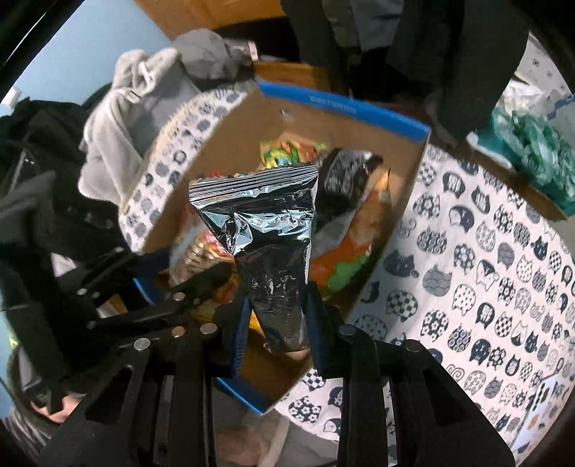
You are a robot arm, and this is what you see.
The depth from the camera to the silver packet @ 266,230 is 3.5 inches.
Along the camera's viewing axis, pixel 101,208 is 19.8 inches out.
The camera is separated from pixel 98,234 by 20.8 inches.
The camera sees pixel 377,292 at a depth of 9.3 inches.
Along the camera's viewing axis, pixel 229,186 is 3.4 inches out.
